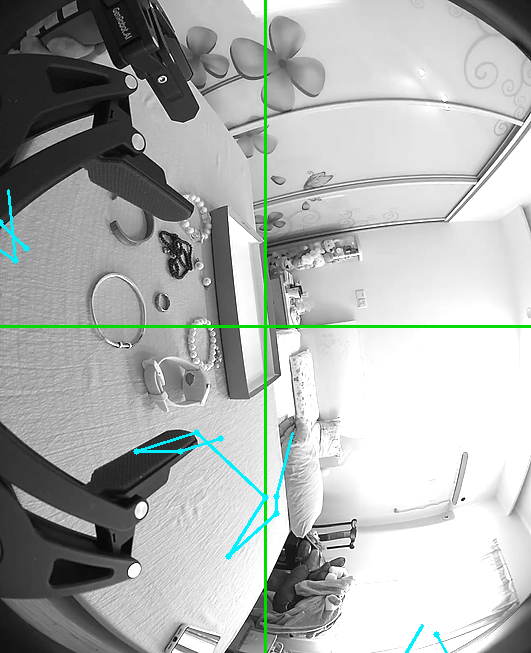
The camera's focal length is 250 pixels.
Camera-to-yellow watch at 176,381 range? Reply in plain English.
It's 0.278 meters away.
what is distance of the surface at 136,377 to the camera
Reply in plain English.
Approximately 0.218 meters.
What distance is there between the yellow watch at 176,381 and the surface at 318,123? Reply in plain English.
The distance is about 1.248 meters.
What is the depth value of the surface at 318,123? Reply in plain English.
Around 0.892 meters.
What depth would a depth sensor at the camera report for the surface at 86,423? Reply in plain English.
Maybe 0.153 meters.
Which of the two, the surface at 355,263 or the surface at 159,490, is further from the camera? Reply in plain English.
Looks like the surface at 355,263.
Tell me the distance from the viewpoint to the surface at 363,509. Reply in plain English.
I'd estimate 2.260 meters.
